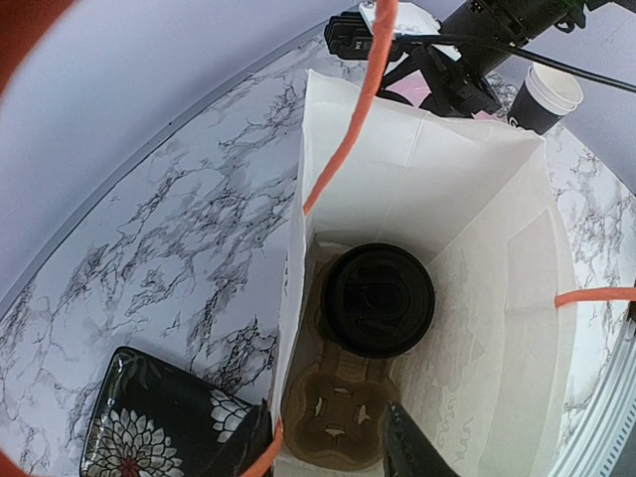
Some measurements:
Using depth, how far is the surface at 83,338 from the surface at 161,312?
They're about 4.7 in apart.

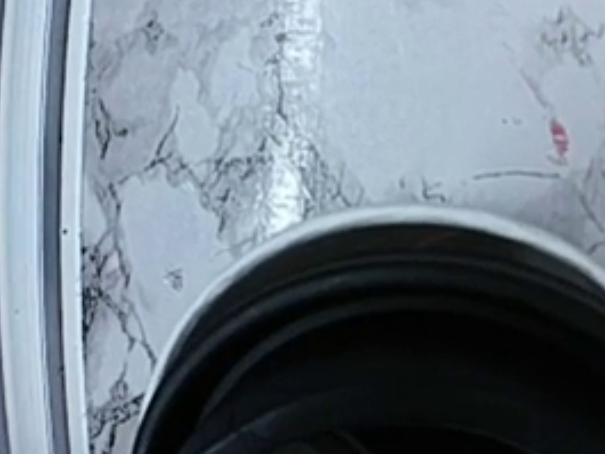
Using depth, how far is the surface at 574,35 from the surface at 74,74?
They're about 6.1 in apart.

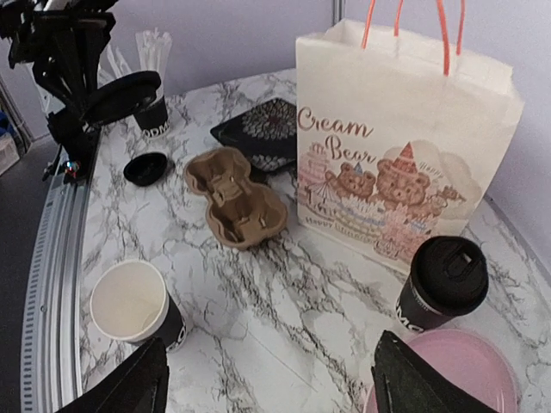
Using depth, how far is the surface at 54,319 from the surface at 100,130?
They're about 20.4 in apart.

